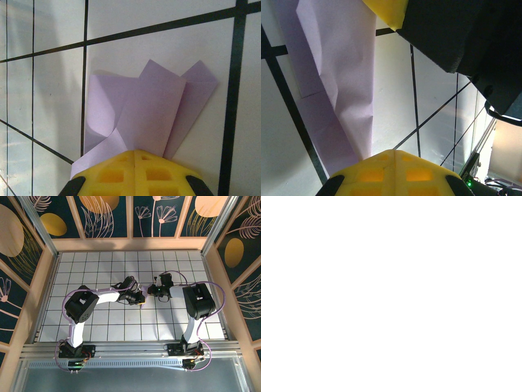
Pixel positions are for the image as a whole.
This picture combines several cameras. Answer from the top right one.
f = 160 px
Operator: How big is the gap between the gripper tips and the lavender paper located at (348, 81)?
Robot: 53 mm
